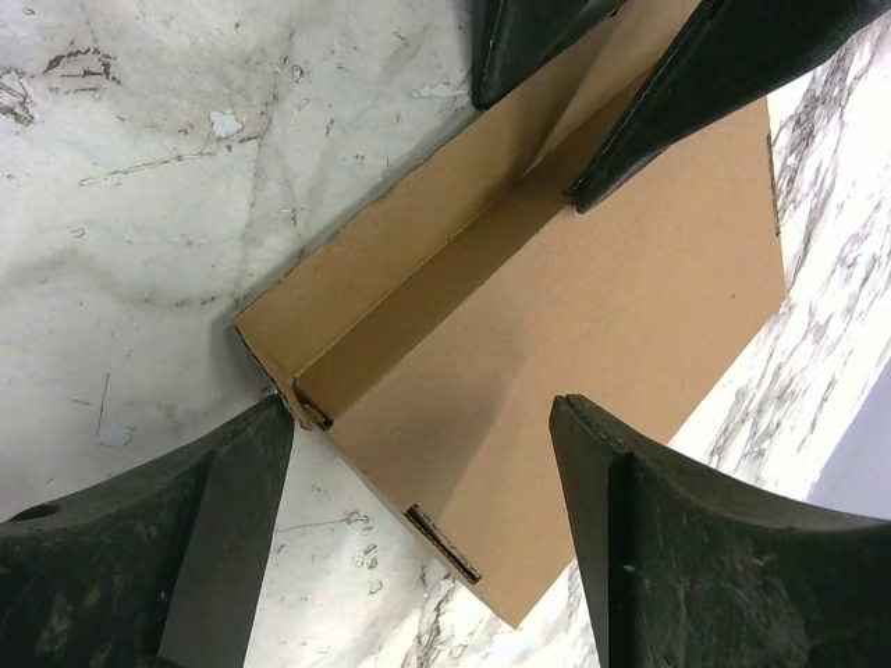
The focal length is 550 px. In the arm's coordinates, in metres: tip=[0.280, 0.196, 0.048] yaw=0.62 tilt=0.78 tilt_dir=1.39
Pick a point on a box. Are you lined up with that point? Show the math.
Box: at (468, 299)
Where the gripper would land if lowered vertically: (423, 403)
Error right in the picture ≈ 0.015 m
Error up in the picture ≈ 0.026 m
Picture right, in the arm's axes = (cos(yaw), sin(yaw)) = (cos(0.62), sin(0.62)) = (0.814, 0.581)
Picture up, in the arm's axes = (-sin(yaw), cos(yaw)) = (-0.581, 0.814)
Move = error right × picture right + error up × picture up = 0.015 × (0.814, 0.581) + 0.026 × (-0.581, 0.814) = (-0.003, 0.030) m
Goal = tip + move = (0.280, 0.196) + (-0.003, 0.030) = (0.277, 0.226) m
Length of the move = √((-0.003)² + 0.030²) = 0.030 m
Lined up (within 0.02 m)? 0.030 ≥ 0.02, so no
